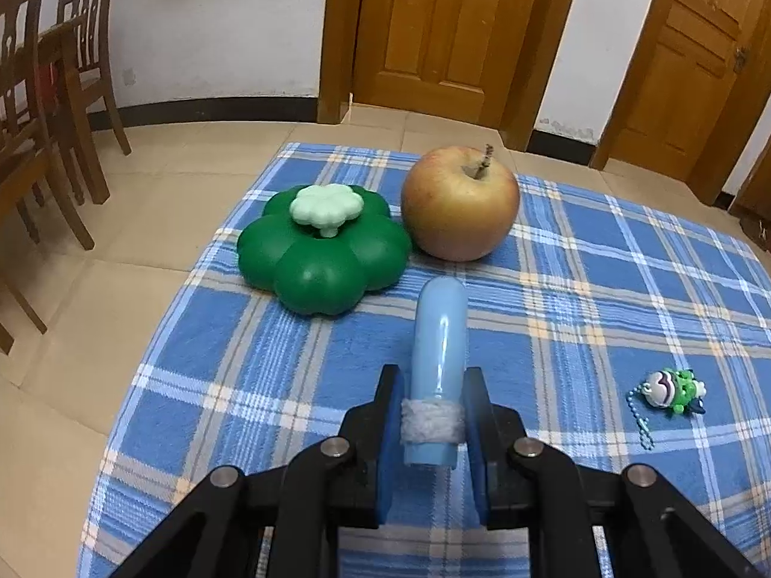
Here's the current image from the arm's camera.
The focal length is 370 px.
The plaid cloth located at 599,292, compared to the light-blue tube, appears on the right side in the image.
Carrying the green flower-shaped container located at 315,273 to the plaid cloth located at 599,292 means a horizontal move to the right in the frame.
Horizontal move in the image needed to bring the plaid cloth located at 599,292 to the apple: left.
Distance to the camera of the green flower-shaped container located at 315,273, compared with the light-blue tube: farther.
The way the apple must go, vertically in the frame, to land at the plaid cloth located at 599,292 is down.
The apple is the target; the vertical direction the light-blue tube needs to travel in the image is up.
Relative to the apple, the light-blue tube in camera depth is closer.
